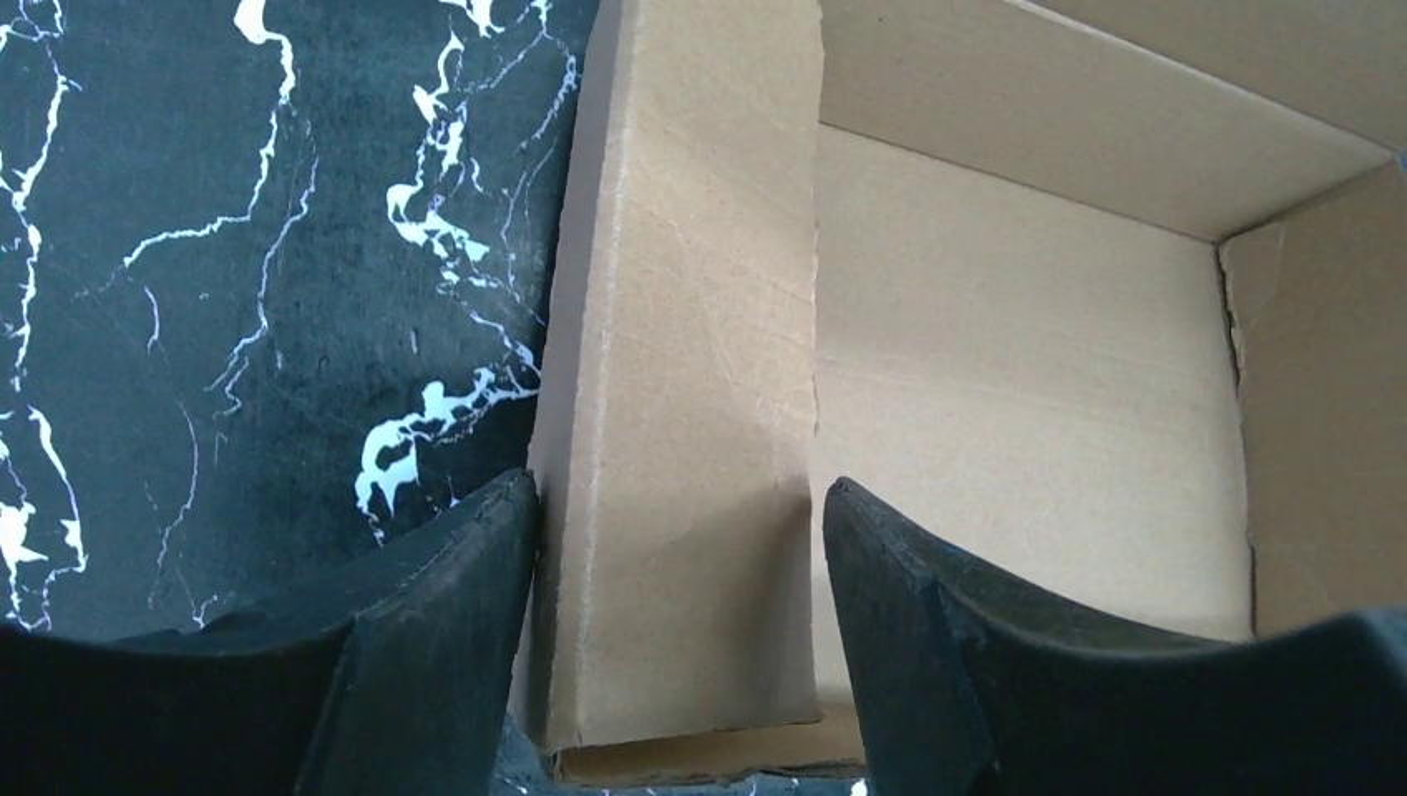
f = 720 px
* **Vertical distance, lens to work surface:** 221 millimetres.
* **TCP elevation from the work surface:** 77 millimetres.
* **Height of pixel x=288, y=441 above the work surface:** 0 millimetres.
